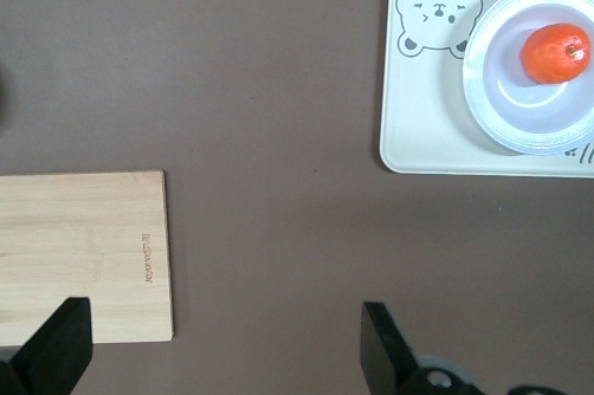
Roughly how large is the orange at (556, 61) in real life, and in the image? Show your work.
Actual size ≈ 7.3 cm
Edges: (556, 24), (556, 83)
Size in the image = 83 - 24 = 59 px
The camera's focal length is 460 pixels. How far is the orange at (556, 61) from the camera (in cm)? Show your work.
Distance from the camera = focal length · actual size / size in the image = 460 · 7.3 / 59 = 56.9 cm
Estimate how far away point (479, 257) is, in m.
0.639
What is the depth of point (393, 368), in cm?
11.4
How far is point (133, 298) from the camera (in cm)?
62.5
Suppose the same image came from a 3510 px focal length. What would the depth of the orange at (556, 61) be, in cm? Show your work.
Distance from the camera = focal length · actual size / size in the image = 3510 · 7.3 / 59 = 434.3 cm
